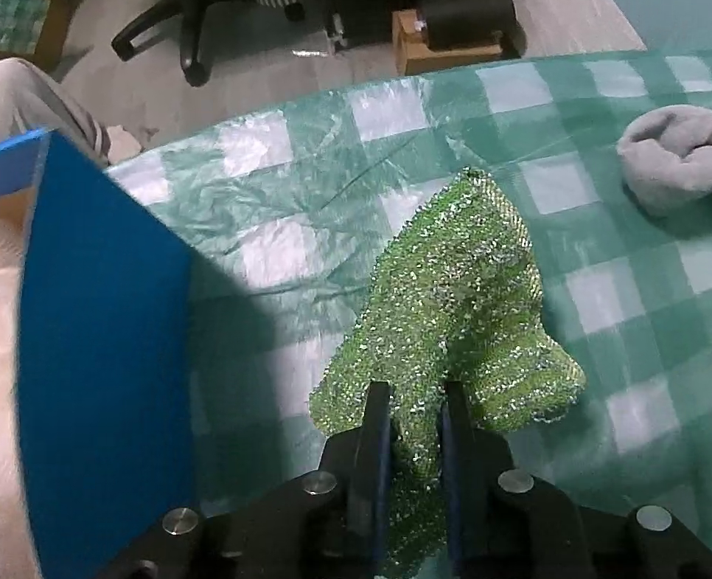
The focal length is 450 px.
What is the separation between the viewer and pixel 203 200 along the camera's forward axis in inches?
8.64

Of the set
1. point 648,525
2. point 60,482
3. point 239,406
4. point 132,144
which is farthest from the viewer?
point 132,144

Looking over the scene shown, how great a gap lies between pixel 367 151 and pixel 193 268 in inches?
4.06

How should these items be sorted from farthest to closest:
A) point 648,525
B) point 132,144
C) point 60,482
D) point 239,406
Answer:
1. point 132,144
2. point 239,406
3. point 60,482
4. point 648,525

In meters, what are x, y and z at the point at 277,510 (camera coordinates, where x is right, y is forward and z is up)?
(-0.015, 0.072, -0.039)

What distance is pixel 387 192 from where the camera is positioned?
212 mm

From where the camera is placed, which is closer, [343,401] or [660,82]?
[343,401]

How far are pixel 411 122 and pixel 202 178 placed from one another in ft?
0.368

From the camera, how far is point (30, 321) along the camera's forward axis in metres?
0.097

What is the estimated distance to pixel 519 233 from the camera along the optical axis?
0.429 ft

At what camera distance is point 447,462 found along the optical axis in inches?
3.54

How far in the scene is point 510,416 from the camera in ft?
0.389

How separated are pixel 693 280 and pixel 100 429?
10.53 inches

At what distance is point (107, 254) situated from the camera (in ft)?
0.460

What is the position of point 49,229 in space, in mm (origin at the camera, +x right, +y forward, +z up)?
(-89, 108, 16)

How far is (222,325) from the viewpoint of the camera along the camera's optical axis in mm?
204

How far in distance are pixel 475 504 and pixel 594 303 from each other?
0.493 feet

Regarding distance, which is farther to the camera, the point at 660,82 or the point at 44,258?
the point at 660,82

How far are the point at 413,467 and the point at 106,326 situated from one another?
0.108 metres

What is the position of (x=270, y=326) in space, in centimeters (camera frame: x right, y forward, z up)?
(-3.9, 20.2, -1.7)

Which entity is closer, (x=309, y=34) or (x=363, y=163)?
(x=363, y=163)

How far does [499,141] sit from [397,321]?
0.457ft

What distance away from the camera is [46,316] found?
0.344 feet
